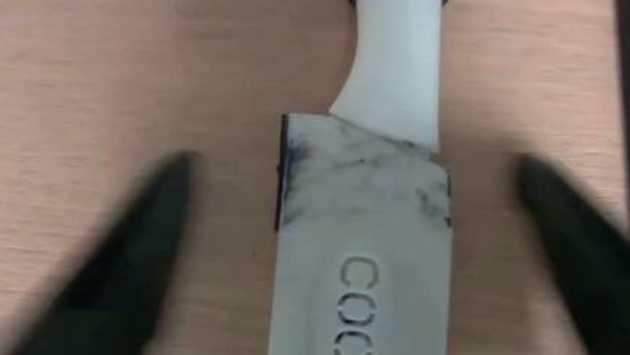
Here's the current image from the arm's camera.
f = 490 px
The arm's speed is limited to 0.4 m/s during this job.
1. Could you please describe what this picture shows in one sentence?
A pale, knife-like object with a narrow white part at the top and a wider, scuffed part marked "COC" lies on a light brown, wood-like surface between two dark, blurry gripper fingers.
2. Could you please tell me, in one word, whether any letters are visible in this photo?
Yes
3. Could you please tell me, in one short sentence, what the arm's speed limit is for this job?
The arm's speed limit is 0.4 m/s.
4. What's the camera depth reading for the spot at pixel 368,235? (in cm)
13
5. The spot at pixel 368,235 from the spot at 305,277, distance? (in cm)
2
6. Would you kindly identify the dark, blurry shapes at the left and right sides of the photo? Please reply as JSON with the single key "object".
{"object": "gripper fingers"}
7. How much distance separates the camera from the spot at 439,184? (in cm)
13
